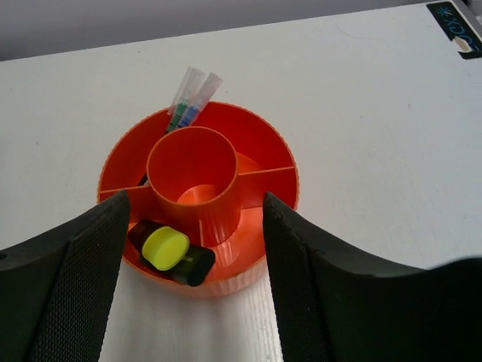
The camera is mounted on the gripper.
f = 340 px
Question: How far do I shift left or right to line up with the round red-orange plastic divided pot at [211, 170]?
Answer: Maybe 0.008 metres right.

